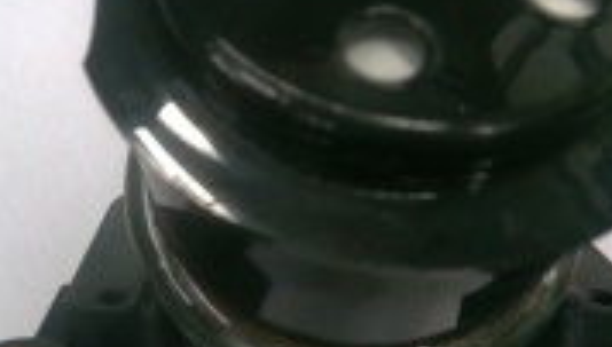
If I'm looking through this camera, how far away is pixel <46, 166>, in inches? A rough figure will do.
6 in.
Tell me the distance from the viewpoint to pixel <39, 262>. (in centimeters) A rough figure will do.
14 cm.
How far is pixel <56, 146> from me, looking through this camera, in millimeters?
156 mm.
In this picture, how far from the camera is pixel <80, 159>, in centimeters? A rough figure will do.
15 cm.
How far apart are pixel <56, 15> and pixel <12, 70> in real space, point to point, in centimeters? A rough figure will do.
2 cm.
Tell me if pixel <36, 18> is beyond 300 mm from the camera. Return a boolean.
False
